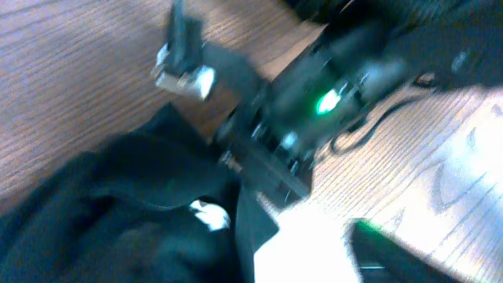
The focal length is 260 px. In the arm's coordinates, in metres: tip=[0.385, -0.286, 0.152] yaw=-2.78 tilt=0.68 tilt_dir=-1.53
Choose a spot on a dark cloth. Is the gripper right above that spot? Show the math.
Dark cloth: pixel (105, 227)
Going straight down, the gripper lands at: (211, 204)
Error right in the picture ≈ -0.087 m
Error up in the picture ≈ -0.018 m
Picture right, in the arm's axes = (cos(yaw), sin(yaw)) = (cos(-2.78), sin(-2.78)) = (-0.935, -0.354)
Picture up, in the arm's axes = (-sin(yaw), cos(yaw)) = (0.354, -0.935)
Move = error right × picture right + error up × picture up = -0.087 × (-0.935, -0.354) + (-0.018) × (0.354, -0.935) = (0.075, 0.048) m
Target = tip + move = (0.385, -0.286) + (0.075, 0.048) = (0.460, -0.238) m
Length of the move = √(0.075² + 0.048²) = 0.089 m
Lined up (within 0.02 m)? 0.089 ≥ 0.02, so no
